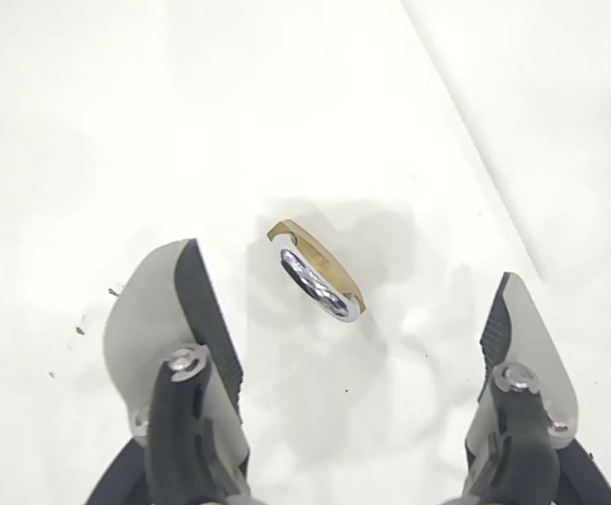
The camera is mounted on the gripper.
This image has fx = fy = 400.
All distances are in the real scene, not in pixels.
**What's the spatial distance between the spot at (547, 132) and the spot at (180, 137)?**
~156 mm

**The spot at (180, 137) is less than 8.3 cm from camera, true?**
No

